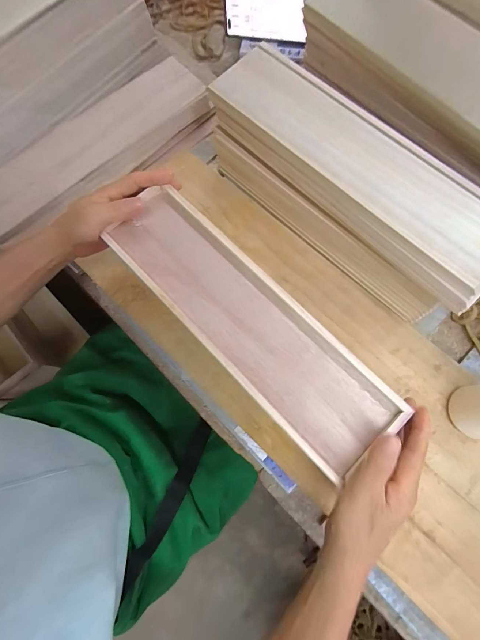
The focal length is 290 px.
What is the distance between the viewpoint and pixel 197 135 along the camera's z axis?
0.522m

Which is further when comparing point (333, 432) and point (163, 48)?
point (163, 48)

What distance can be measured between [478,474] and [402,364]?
0.156m

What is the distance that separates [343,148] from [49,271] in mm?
377

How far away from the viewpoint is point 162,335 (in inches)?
16.73

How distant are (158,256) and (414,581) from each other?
1.576 ft

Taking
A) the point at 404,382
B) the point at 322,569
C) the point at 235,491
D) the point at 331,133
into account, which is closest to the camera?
the point at 322,569

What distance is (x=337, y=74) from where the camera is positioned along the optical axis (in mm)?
396

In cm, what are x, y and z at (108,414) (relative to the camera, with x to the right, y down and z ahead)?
(-19.2, 14.2, 43.3)

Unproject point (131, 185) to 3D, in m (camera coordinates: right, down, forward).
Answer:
(-0.126, -0.155, 0.357)

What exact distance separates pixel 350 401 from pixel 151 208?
0.325 m

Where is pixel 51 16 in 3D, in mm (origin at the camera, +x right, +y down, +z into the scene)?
(-259, -420, 444)

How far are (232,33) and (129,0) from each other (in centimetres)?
17.9

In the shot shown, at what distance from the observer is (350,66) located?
0.376m

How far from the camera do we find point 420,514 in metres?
0.321

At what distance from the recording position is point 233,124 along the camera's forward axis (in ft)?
1.261

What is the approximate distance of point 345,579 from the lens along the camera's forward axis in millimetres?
221

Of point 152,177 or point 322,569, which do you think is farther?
point 152,177

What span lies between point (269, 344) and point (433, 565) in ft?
1.046

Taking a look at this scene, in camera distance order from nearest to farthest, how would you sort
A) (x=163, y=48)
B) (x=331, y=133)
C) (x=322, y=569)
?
(x=322, y=569) → (x=331, y=133) → (x=163, y=48)

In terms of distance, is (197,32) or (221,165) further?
(197,32)

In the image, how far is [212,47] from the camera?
1.970ft

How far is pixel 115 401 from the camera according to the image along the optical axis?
0.461 m
